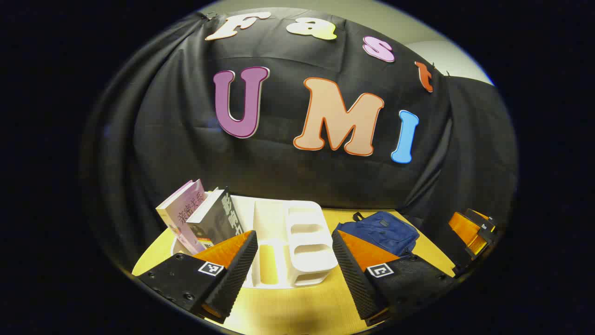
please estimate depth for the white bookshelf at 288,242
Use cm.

Depth: 27.2 centimetres.

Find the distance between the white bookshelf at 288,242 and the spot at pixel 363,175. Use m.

I'd say 0.484 metres.

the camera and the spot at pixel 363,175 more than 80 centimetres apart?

nope

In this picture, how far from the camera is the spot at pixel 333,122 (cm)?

Close to 48.8 centimetres.

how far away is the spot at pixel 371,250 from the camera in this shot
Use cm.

Approximately 9.3 centimetres.

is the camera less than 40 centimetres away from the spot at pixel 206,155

nope

